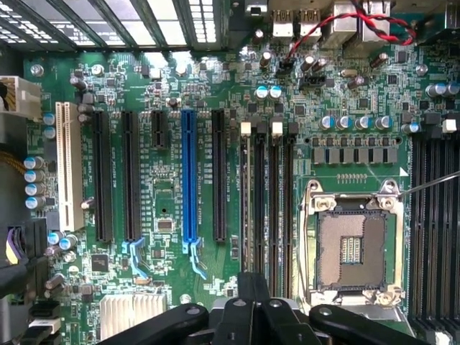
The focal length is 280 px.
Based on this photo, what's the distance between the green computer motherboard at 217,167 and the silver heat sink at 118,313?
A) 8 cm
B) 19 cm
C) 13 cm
C) 13 cm
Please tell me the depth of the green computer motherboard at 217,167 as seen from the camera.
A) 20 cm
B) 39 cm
A) 20 cm
